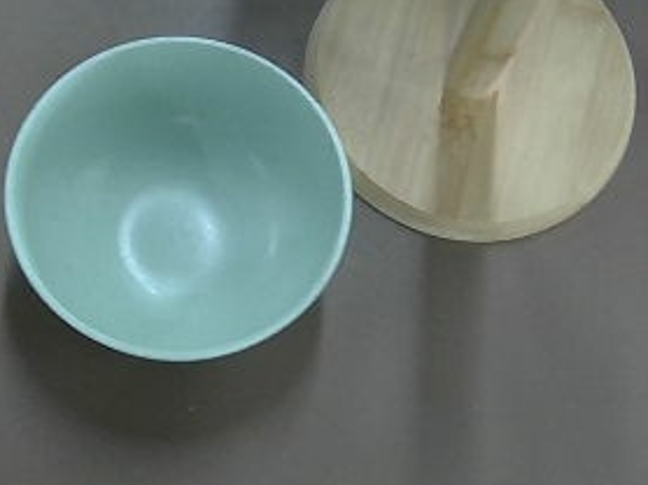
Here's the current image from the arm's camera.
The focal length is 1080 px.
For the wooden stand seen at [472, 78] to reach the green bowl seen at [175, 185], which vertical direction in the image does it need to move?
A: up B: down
B
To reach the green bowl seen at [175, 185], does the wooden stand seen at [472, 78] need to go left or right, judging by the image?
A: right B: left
B
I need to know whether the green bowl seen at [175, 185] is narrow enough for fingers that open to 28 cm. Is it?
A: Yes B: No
A
